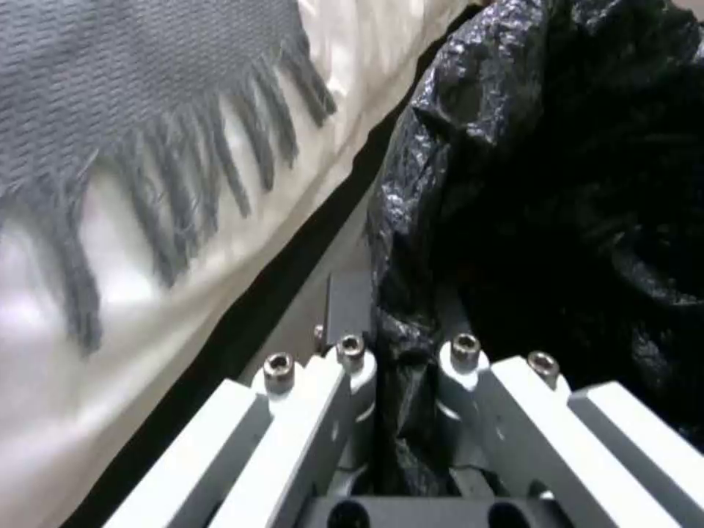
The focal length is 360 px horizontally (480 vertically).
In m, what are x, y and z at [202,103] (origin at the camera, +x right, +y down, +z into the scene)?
(-0.139, -0.112, 0.335)

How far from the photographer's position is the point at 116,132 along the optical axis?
0.901 ft

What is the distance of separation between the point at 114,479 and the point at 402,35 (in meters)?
0.646

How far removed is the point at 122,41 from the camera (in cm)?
28.5

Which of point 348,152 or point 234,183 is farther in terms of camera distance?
point 348,152

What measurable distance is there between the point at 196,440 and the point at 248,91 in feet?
1.153

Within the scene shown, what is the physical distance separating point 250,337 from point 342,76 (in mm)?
313

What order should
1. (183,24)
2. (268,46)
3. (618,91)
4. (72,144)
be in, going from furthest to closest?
(268,46)
(183,24)
(72,144)
(618,91)

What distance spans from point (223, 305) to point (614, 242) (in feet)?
1.099

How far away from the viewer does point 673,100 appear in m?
0.144

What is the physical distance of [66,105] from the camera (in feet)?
0.824

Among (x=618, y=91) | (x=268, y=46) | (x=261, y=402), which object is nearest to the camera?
(x=261, y=402)

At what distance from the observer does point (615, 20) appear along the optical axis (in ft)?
0.453

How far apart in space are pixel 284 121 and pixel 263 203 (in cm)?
7.9

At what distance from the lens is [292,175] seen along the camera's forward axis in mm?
436

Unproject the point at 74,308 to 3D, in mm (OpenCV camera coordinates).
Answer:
(-191, 24, 245)

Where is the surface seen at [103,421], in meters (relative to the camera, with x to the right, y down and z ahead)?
(-0.184, 0.088, 0.262)

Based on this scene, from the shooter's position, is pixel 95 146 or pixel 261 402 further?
pixel 95 146

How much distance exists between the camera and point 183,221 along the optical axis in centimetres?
31.3

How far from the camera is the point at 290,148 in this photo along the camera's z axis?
424 millimetres

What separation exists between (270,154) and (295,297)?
17.2 cm

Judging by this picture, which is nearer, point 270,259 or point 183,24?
point 183,24

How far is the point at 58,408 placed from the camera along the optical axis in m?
0.239
